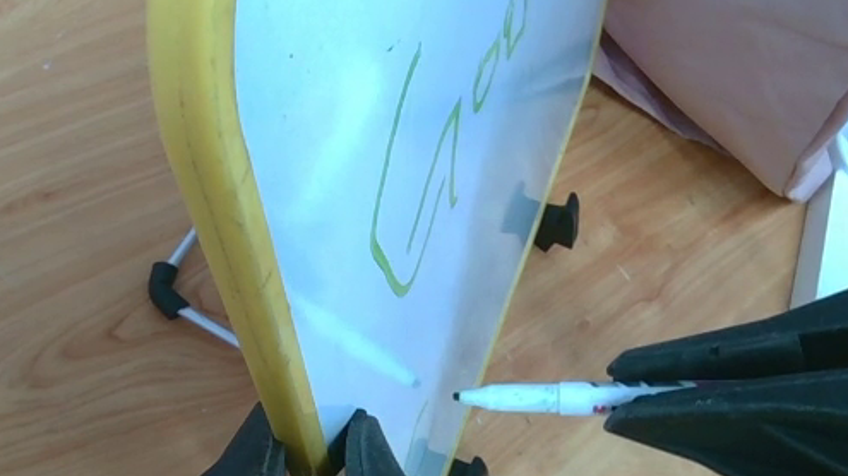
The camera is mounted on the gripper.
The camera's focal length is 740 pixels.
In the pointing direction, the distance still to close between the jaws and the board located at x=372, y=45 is two centimetres.
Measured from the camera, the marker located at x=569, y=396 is twenty-one centimetres away.
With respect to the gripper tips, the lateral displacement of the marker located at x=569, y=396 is seven centimetres to the right.
